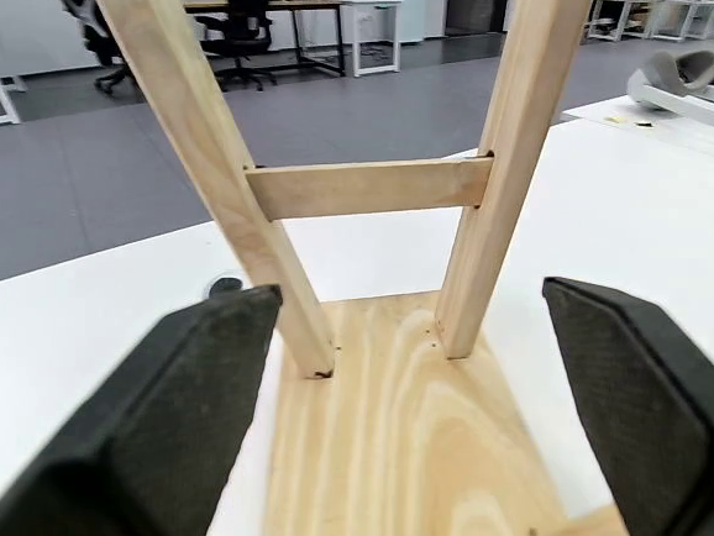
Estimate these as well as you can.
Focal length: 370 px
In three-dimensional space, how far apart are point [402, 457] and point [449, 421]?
1.5 inches.

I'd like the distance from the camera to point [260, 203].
7.4 inches.

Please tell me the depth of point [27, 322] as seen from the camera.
12.9 inches.

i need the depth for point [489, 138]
7.4 inches.

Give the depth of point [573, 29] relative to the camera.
5.3 inches.

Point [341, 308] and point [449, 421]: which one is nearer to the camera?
Point [449, 421].

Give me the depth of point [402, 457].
8.4 inches.

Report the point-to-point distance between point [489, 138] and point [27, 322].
15.0 inches.

